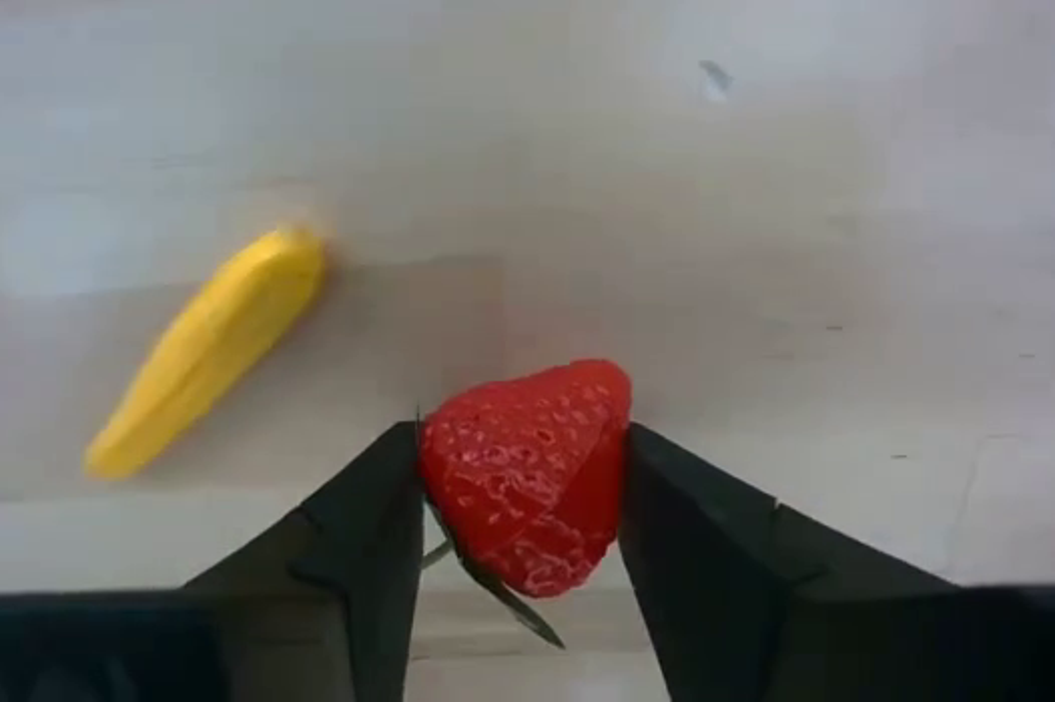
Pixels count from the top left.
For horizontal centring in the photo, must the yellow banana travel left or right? right
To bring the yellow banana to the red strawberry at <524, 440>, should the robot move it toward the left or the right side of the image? right
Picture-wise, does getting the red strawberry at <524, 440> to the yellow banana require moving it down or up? up
